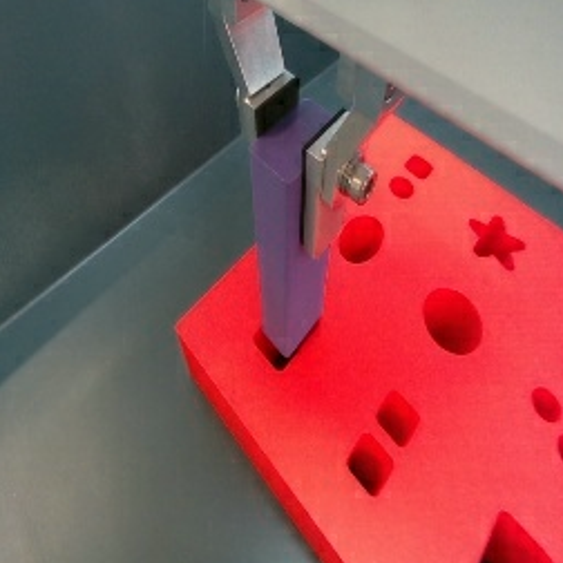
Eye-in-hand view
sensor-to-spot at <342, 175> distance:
0.114 m
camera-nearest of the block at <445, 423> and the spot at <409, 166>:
The block at <445, 423>
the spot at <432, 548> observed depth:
0.157 m
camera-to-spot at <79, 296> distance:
0.269 m
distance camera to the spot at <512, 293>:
0.220 m
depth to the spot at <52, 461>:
0.215 m
